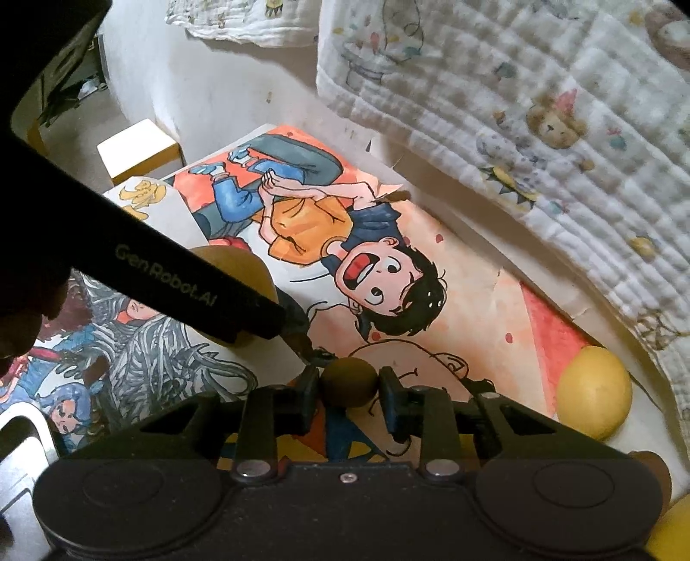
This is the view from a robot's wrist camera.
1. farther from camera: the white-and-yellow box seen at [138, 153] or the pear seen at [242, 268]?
The white-and-yellow box
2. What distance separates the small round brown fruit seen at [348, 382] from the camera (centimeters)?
13.8 cm
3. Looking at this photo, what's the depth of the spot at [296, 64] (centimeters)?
26.7 cm
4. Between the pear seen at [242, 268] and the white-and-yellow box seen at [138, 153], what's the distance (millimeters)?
884 mm
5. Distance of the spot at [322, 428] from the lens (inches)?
6.4 in
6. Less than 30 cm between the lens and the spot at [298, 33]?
Yes
